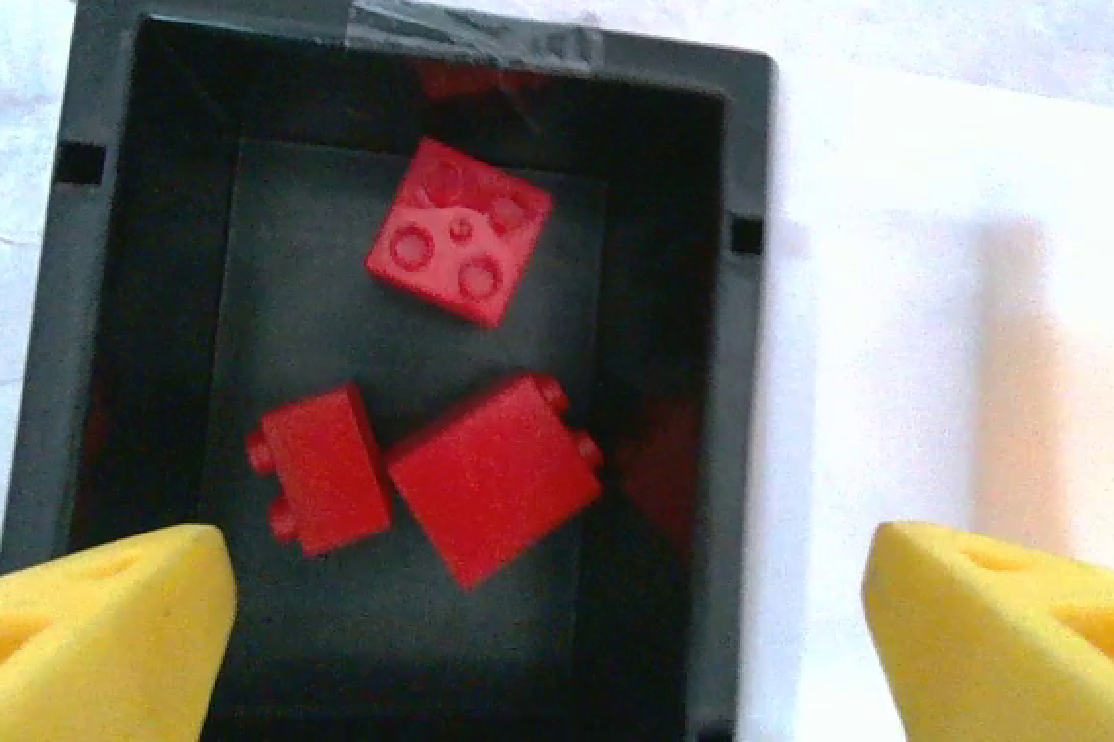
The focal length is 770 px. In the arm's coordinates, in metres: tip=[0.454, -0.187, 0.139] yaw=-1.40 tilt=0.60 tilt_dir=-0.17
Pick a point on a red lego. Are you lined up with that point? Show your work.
Red lego: at (494, 476)
Going straight down, the gripper lands at: (466, 474)
Gap right in the picture ≈ 0.006 m
Gap up in the picture ≈ -0.001 m
Picture right, in the arm's axes = (cos(yaw), sin(yaw)) = (cos(-1.40), sin(-1.40)) = (0.170, -0.985)
Picture up, in the arm's axes = (-sin(yaw), cos(yaw)) = (0.985, 0.170)
Move = gap right · picture right + gap up · picture up = 0.006 · (0.170, -0.985) + (-0.001) · (0.985, 0.170) = (0.000, -0.006) m
Goal = tip + move = (0.454, -0.187) + (0.000, -0.006) = (0.454, -0.193) m
Distance to move = √(0.000² + (-0.006)²) = 0.006 m
Lined up (within 0.02 m)? 0.006 < 0.02, so yes
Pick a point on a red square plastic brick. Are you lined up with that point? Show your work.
Red square plastic brick: at (320, 447)
Going straight down, the gripper lands at: (466, 474)
Gap right in the picture ≈ -0.031 m
Gap up in the picture ≈ 0.006 m
Picture right, in the arm's axes = (cos(yaw), sin(yaw)) = (cos(-1.40), sin(-1.40)) = (0.170, -0.985)
Picture up, in the arm's axes = (-sin(yaw), cos(yaw)) = (0.985, 0.170)
Move = gap right · picture right + gap up · picture up = -0.031 · (0.170, -0.985) + 0.006 · (0.985, 0.170) = (0.001, 0.032) m
Goal = tip + move = (0.454, -0.187) + (0.001, 0.032) = (0.455, -0.155) m
Distance to move = √(0.001² + 0.032²) = 0.032 m
Lined up (within 0.02 m)? 0.032 ≥ 0.02, so no
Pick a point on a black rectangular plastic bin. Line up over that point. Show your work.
Black rectangular plastic bin: at (245, 116)
Going straight down, the gripper lands at: (466, 474)
Gap right in the picture ≈ -0.050 m
Gap up in the picture ≈ 0.081 m
Picture right, in the arm's axes = (cos(yaw), sin(yaw)) = (cos(-1.40), sin(-1.40)) = (0.170, -0.985)
Picture up, in the arm's axes = (-sin(yaw), cos(yaw)) = (0.985, 0.170)
Move = gap right · picture right + gap up · picture up = -0.050 · (0.170, -0.985) + 0.081 · (0.985, 0.170) = (0.071, 0.063) m
Goal = tip + move = (0.454, -0.187) + (0.071, 0.063) = (0.525, -0.124) m
Distance to move = √(0.071² + 0.063²) = 0.095 m
Lined up to begin with (within 0.02 m)? 0.095 ≥ 0.02, so no
